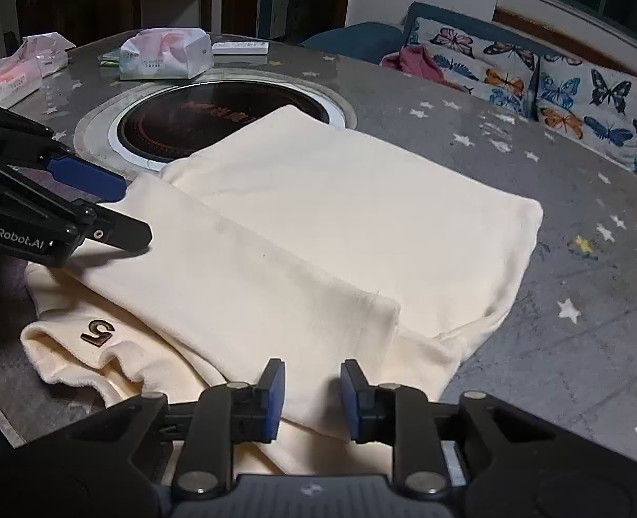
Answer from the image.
Of the table at 598,357 and the surface at 172,58, the camera is farther from the surface at 172,58.
The surface at 339,324 sits 193 mm from the camera.
Along the optical axis, the surface at 349,229 lies beyond the surface at 401,348 by 82 mm.
From the lens, the surface at 209,220 is about 239 mm away.
